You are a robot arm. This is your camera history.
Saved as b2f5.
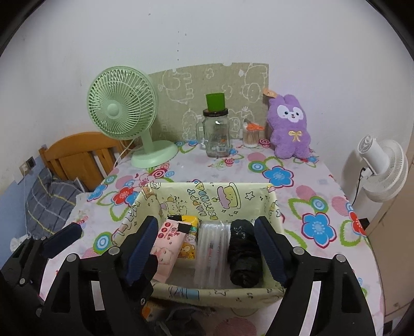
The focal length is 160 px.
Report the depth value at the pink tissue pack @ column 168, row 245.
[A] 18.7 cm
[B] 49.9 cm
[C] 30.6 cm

[A] 18.7 cm

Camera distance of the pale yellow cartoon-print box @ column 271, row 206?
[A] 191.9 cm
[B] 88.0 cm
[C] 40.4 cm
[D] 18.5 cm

[D] 18.5 cm

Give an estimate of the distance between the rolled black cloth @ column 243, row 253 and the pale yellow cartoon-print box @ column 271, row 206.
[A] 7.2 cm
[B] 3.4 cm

[A] 7.2 cm

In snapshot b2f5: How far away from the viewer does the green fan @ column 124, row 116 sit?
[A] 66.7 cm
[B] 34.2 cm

[B] 34.2 cm

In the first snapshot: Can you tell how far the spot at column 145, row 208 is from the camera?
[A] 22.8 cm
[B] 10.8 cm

[A] 22.8 cm

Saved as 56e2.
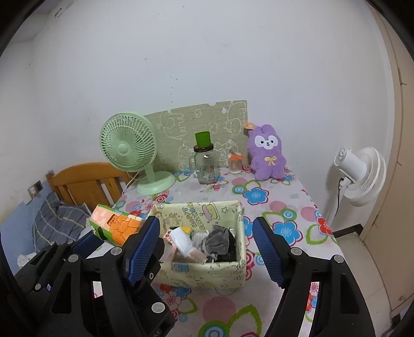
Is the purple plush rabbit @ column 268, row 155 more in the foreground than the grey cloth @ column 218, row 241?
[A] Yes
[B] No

[B] No

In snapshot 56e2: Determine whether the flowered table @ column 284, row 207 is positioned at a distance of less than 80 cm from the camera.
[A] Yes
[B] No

[A] Yes

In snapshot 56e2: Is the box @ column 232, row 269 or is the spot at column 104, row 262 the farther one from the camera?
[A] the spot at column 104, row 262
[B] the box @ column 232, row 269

[B] the box @ column 232, row 269

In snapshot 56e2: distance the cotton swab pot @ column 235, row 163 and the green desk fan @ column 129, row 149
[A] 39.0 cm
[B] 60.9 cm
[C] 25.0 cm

[A] 39.0 cm

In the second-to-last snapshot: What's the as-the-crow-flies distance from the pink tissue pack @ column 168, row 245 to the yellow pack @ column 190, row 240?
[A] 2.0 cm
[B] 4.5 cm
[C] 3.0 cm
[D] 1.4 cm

[C] 3.0 cm

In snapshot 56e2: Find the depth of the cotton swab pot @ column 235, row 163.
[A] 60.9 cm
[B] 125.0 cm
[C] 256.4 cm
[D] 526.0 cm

[A] 60.9 cm

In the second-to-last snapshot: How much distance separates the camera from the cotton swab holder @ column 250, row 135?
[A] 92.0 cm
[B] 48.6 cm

[B] 48.6 cm

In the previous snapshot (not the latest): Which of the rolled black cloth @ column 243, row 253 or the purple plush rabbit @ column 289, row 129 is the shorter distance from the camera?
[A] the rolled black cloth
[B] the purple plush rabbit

[A] the rolled black cloth

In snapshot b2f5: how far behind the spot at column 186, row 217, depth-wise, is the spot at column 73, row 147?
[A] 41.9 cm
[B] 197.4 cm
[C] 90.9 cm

[A] 41.9 cm

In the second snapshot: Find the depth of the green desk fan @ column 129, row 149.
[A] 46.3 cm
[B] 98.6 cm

[A] 46.3 cm

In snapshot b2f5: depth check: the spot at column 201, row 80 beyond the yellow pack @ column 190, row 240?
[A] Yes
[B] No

[A] Yes

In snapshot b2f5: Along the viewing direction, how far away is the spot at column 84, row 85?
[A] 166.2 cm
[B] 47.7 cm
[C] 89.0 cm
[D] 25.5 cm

[B] 47.7 cm

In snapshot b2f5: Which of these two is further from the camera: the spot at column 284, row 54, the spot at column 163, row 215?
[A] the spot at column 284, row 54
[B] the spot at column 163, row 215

[A] the spot at column 284, row 54

